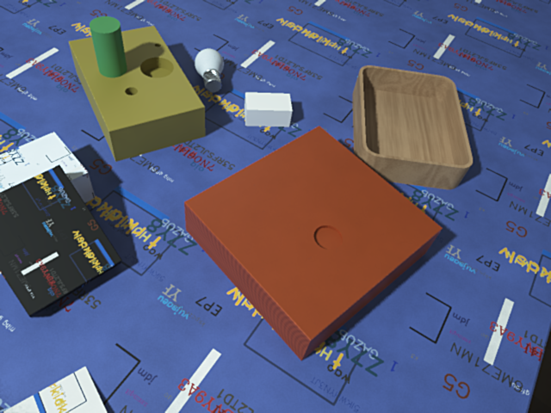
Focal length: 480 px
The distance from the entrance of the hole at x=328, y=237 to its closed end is 0.3 centimetres.
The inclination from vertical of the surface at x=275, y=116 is 0°.
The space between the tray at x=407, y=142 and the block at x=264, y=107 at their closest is 6.4 centimetres.
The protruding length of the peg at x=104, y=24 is 4.5 centimetres.
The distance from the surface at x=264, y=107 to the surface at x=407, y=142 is 14.5 centimetres.
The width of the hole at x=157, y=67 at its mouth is 3.1 centimetres.
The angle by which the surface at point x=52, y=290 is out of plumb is 64°.
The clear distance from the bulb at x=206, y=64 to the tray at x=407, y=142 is 13.6 centimetres.
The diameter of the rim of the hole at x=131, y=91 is 1.1 centimetres.
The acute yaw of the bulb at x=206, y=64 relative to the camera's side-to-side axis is 79°.
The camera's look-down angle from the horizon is 52°.
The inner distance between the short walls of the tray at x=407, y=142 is 12.3 centimetres.
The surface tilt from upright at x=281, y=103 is 90°.
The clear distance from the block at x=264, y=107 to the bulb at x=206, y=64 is 2.8 centimetres.
